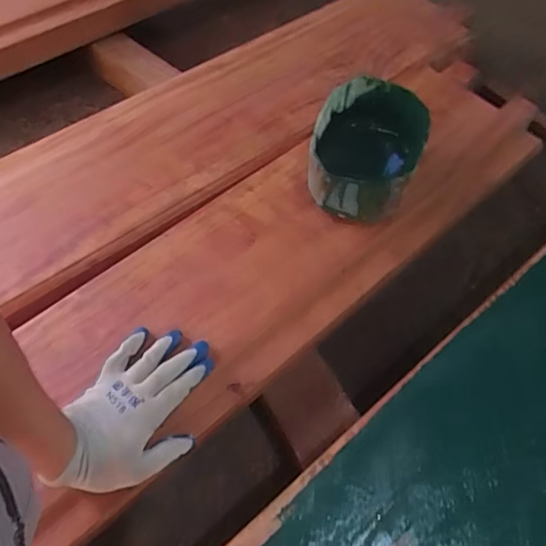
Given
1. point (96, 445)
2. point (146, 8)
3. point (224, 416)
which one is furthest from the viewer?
point (146, 8)

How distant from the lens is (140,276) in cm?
61.7

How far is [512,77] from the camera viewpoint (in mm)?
1140

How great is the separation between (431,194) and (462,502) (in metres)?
0.412

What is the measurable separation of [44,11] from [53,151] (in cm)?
38.0

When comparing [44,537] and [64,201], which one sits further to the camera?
[64,201]

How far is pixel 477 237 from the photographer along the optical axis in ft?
2.650

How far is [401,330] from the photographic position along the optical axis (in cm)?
78.8

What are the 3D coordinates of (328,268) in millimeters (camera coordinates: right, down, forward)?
(73, -6, 636)

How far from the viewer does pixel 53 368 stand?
55.3 centimetres

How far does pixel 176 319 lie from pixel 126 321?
0.196 ft

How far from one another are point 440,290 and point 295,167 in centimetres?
31.9

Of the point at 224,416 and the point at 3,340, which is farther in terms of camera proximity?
the point at 224,416

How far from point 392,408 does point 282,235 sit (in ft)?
0.841

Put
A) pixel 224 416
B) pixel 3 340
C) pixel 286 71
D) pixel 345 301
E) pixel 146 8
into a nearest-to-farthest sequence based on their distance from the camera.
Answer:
pixel 3 340 → pixel 224 416 → pixel 345 301 → pixel 286 71 → pixel 146 8

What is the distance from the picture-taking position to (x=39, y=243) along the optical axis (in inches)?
25.30

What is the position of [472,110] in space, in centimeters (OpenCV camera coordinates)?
(31.8, -25.9, 77.9)

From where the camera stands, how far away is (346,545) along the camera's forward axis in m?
0.476

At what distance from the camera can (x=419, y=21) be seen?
0.945m

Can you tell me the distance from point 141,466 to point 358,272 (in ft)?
1.138

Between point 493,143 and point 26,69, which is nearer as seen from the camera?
point 493,143

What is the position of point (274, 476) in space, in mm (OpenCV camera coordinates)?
(2, 272, 651)

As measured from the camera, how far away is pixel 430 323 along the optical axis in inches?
32.03
